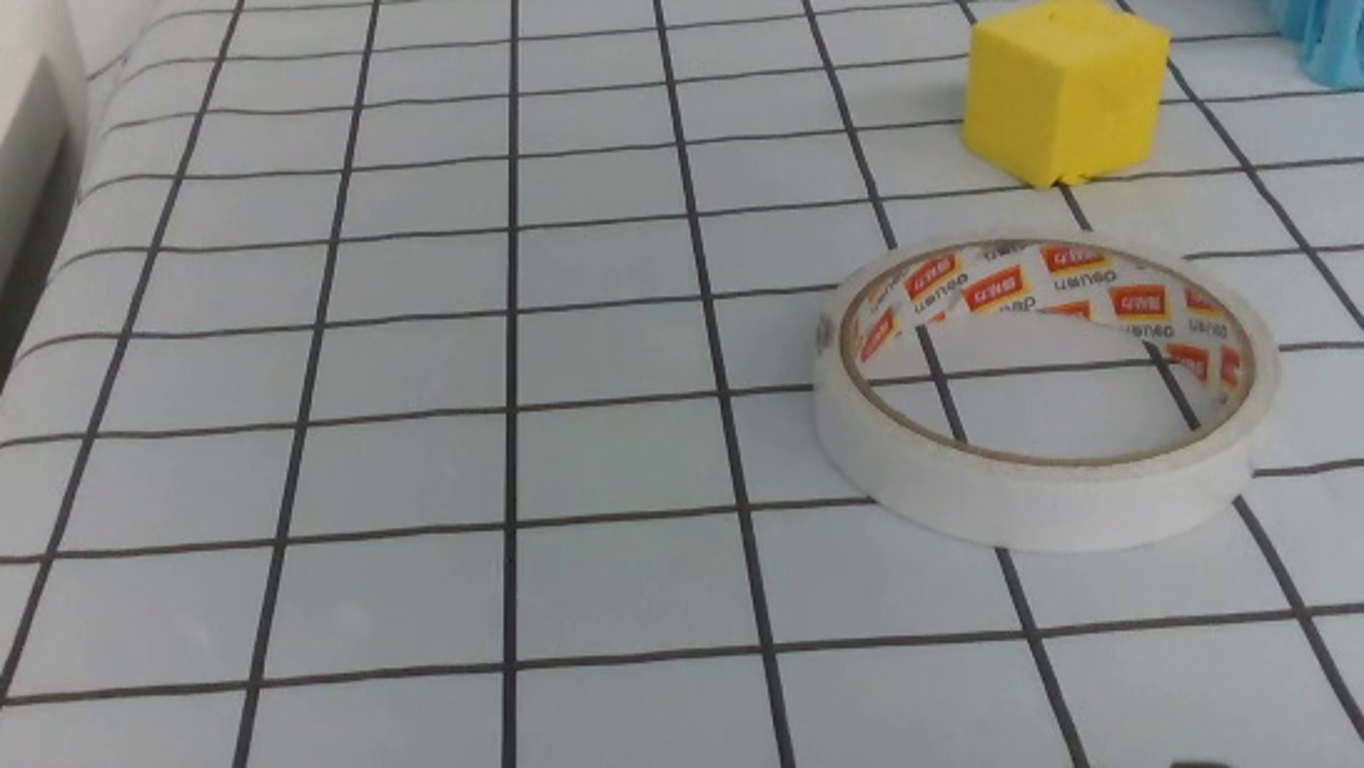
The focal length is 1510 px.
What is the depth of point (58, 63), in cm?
69.0
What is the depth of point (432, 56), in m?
0.534
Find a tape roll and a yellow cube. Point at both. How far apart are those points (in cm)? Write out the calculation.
Tape roll: at (1046, 402), depth ≈ 35.5 cm
Yellow cube: at (1063, 86), depth ≈ 40.7 cm
Gap in the image plane ≈ 9.0 cm
Depth gap = 40.7 - 35.5 = 5.2 cm
Straight-line distance = sqrt(gap in the image plane^2 + depth gap^2) = sqrt(9.0^2 + 5.2^2) = 10.4 cm
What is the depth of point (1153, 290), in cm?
36.4
